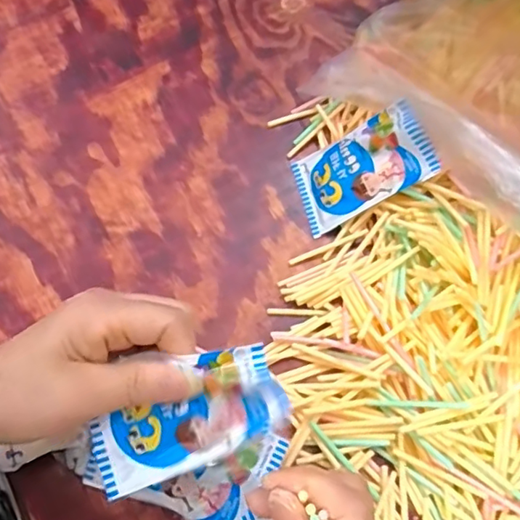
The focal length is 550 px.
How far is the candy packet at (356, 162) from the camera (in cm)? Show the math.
Opposite edges: (301, 201), (427, 134)
True size ≈ 10.4 cm
Apparent size = √((427 - 301)² + (201 - 134)²) = 143 px
Depth = focal length × true size / apparent size = 550 × 10.4 / 143 = 40.0 cm
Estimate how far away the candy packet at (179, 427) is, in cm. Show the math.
Opposite edges: (93, 458), (284, 389)
True size ≈ 10.1 cm
Apparent size = √((284 - 93)² + (458 - 389)²) = 203 px
Depth = focal length × true size / apparent size = 550 × 10.1 / 203 = 27.4 cm
